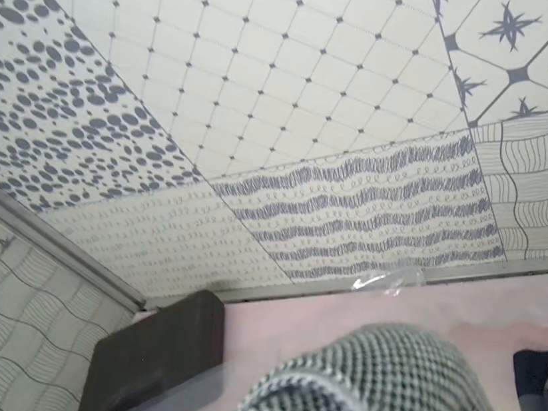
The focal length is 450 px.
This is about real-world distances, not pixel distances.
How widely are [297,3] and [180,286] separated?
0.683 meters

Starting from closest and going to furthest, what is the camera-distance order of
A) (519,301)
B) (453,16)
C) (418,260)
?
(453,16)
(519,301)
(418,260)

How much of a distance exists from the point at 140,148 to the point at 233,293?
0.347 metres

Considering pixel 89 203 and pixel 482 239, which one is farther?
pixel 89 203

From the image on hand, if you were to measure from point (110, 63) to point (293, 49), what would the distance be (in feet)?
0.795

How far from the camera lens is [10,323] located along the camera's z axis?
0.945 meters

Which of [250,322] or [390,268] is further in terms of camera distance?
[250,322]

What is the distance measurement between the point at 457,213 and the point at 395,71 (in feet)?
0.784

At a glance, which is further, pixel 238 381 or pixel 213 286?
pixel 213 286

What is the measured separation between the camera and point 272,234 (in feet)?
2.629

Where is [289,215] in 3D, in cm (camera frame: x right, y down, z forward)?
(3.1, 1.4, 74.6)

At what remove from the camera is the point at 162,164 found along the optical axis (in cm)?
75.2

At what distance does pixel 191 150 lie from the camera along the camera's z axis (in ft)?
2.311

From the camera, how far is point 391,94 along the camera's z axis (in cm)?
51.5

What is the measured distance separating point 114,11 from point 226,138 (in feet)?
0.607

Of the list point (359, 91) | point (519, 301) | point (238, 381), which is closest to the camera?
point (359, 91)

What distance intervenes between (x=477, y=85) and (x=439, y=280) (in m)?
0.350

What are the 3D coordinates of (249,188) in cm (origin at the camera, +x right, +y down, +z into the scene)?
(-2.9, -2.5, 72.8)

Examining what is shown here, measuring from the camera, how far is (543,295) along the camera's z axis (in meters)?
0.586

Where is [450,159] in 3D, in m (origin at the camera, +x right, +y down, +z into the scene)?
(0.230, -0.057, 0.553)

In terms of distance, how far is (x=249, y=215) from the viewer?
778mm

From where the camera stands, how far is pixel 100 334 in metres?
1.069

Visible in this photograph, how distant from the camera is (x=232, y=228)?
0.823 metres
